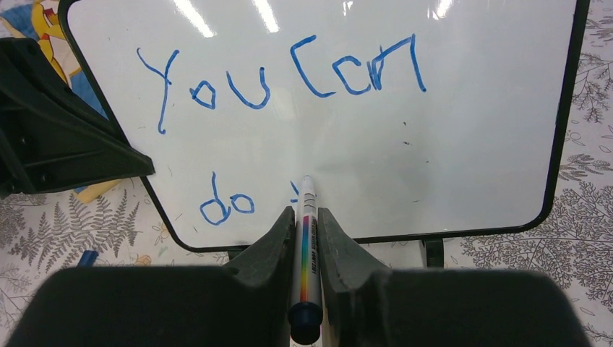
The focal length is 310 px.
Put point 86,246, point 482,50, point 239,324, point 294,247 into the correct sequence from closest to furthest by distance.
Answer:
1. point 239,324
2. point 294,247
3. point 482,50
4. point 86,246

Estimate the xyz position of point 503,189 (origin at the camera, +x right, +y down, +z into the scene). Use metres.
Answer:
(0.136, 0.008, 0.218)

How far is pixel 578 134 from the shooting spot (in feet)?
0.937

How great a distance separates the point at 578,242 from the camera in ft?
0.813

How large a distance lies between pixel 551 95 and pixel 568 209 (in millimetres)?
130

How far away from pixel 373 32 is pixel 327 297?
155 mm

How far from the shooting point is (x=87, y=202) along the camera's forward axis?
354 millimetres

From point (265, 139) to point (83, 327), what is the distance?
0.198 m

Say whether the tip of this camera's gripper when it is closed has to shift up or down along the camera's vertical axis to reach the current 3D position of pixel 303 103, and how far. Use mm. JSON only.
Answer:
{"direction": "up", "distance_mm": 67}

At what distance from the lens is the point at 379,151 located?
0.217 meters

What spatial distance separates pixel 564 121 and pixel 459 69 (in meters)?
0.075

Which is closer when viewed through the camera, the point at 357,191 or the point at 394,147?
the point at 394,147

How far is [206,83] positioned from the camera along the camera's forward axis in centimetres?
20.8

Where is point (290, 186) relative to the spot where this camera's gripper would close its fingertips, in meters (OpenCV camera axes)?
(-0.014, -0.011, 0.091)

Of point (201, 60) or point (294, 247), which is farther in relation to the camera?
point (201, 60)

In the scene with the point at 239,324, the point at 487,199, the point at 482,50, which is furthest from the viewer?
the point at 487,199

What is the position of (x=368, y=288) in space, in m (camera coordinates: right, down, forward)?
(0.008, 0.015, 0.041)

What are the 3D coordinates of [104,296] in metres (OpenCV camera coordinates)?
(-0.021, 0.012, 0.032)

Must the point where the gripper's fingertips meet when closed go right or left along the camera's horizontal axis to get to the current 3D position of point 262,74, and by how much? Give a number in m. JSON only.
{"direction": "left", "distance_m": 0.029}

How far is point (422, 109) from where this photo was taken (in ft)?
0.653

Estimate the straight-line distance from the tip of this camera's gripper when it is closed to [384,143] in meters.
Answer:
0.092

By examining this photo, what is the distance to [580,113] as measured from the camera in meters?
0.294

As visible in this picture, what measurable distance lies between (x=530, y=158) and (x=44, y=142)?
34.0cm

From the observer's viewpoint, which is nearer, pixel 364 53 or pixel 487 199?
pixel 364 53

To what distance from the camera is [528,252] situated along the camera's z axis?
0.824ft

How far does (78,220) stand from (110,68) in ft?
0.728

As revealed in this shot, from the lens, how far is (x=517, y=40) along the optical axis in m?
0.171
